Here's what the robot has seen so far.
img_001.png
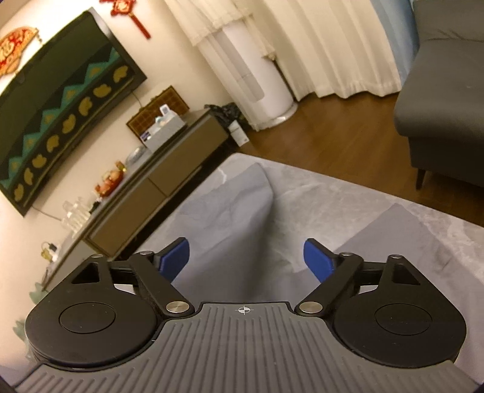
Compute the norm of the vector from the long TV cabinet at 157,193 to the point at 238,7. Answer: 4.7 feet
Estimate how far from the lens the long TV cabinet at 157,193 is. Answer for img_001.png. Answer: 4.5 feet
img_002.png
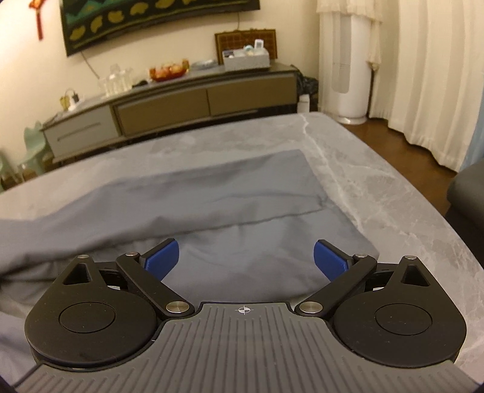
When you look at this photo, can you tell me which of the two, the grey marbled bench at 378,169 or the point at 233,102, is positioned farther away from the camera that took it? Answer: the point at 233,102
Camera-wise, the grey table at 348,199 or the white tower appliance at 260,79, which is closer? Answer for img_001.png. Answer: the grey table
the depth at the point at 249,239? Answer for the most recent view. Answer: 0.9 feet
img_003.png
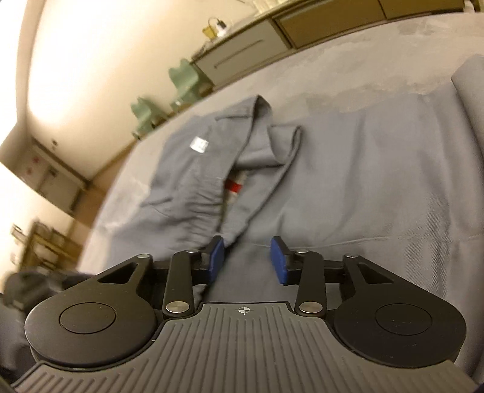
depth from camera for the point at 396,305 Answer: 0.2 feet
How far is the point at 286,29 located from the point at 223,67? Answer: 1.7 feet
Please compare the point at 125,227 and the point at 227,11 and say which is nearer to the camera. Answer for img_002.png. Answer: the point at 125,227
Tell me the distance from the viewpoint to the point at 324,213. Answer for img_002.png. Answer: 1.0 feet
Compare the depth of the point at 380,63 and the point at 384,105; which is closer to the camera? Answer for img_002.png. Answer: the point at 380,63
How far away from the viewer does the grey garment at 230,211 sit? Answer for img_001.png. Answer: 1.4 feet
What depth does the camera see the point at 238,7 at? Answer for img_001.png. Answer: 3.9 feet
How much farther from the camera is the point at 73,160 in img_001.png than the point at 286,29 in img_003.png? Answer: 1.0 feet
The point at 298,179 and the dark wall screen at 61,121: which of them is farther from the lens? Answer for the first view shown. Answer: the dark wall screen at 61,121
